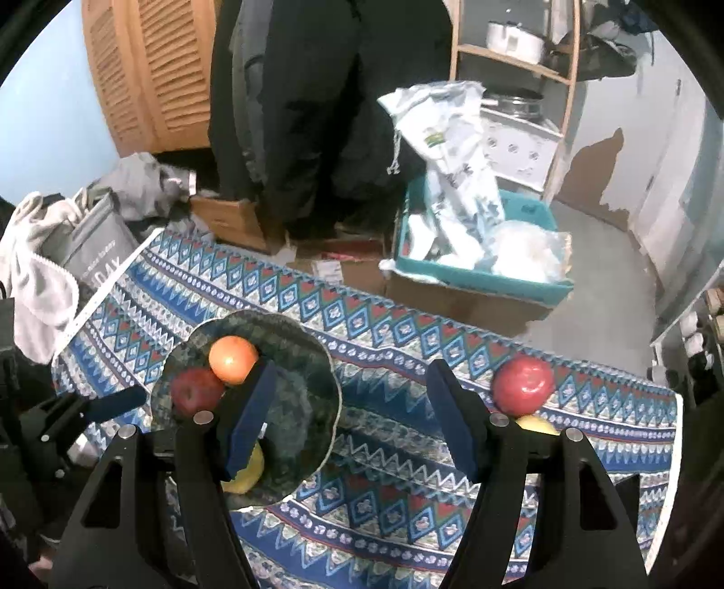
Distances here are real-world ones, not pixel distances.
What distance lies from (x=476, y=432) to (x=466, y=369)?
26.9 centimetres

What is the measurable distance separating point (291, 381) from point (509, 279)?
381mm

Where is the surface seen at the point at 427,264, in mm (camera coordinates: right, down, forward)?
(129, -48, 451)

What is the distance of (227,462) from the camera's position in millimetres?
62

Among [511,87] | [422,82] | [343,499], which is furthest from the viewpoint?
[511,87]

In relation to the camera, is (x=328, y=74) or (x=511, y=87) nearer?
(x=328, y=74)

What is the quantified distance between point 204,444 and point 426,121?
18.65 inches

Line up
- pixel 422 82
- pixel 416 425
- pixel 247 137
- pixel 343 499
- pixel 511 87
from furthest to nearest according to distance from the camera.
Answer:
pixel 511 87 > pixel 247 137 > pixel 422 82 > pixel 416 425 > pixel 343 499

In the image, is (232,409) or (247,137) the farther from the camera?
(247,137)

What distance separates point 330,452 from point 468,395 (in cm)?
18.7

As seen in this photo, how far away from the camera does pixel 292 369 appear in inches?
13.19

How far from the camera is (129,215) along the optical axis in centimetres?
64.5

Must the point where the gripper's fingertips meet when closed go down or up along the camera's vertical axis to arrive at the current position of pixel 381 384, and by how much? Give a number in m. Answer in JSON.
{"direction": "down", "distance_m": 0.064}

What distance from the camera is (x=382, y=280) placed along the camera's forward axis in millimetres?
702

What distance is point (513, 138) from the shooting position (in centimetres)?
48.6

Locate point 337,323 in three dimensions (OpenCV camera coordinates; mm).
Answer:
(-17, 40, 369)

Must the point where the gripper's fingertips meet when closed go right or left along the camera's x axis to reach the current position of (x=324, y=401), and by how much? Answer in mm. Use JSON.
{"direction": "left", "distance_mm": 29}

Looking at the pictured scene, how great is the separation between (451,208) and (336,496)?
18.95 inches

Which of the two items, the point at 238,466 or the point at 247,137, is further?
the point at 247,137

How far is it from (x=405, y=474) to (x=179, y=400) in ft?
0.86

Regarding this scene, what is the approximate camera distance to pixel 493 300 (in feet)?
1.55

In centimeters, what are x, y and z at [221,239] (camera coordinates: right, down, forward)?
(-48.8, -20.3, 96.6)

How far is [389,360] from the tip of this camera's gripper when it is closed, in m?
0.19

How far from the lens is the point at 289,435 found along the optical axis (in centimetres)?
28.6

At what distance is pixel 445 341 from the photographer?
0.33 meters

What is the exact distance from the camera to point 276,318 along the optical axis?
33.8cm

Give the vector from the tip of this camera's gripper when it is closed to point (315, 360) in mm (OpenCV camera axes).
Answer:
(-42, 43, 193)
